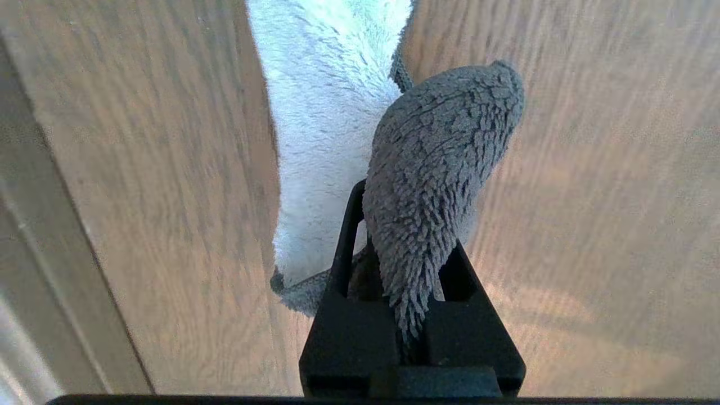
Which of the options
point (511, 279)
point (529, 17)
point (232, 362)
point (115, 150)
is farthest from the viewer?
point (232, 362)

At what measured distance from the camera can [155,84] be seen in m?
0.18

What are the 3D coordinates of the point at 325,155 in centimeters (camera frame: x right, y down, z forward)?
(-1.7, -2.7, 18.1)

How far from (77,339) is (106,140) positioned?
0.446ft

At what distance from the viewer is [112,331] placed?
10.53 inches

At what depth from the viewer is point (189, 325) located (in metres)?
0.27

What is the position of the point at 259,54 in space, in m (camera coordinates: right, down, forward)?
(-0.045, -0.070, 0.165)

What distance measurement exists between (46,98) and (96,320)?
0.491 feet

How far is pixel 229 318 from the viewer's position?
0.872ft

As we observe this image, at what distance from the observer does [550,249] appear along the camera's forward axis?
0.716 feet

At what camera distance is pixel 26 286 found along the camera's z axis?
0.20m

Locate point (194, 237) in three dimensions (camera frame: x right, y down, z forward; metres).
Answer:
(-0.101, 0.017, 0.227)

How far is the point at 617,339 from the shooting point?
253 mm

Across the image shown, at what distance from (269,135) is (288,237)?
0.184ft

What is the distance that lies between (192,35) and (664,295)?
0.995 feet

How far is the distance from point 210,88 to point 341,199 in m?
0.08

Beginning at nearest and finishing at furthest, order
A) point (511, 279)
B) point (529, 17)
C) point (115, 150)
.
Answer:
point (529, 17) < point (115, 150) < point (511, 279)

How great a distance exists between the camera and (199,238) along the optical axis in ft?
0.75

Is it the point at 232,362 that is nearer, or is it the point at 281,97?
the point at 281,97

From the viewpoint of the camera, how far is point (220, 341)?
0.28 metres

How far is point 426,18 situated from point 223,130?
0.11m

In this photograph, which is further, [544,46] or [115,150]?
[115,150]
